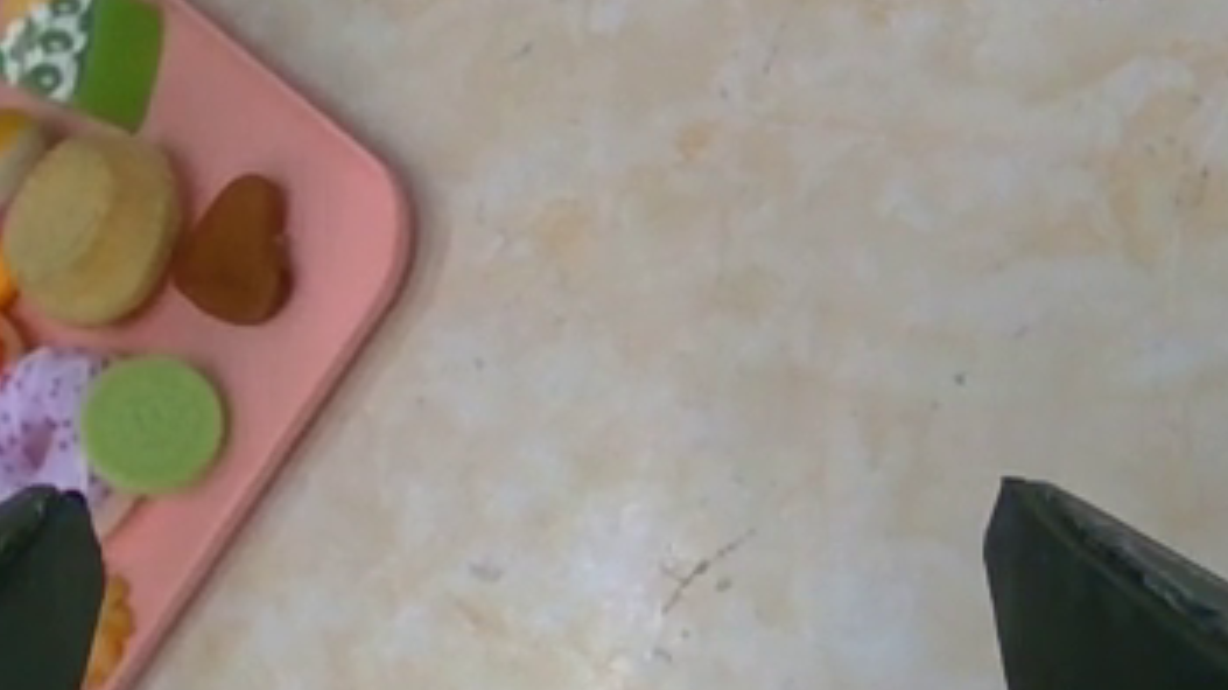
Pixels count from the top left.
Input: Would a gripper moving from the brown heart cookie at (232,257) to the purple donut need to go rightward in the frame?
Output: no
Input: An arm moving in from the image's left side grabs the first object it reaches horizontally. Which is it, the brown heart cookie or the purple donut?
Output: the purple donut
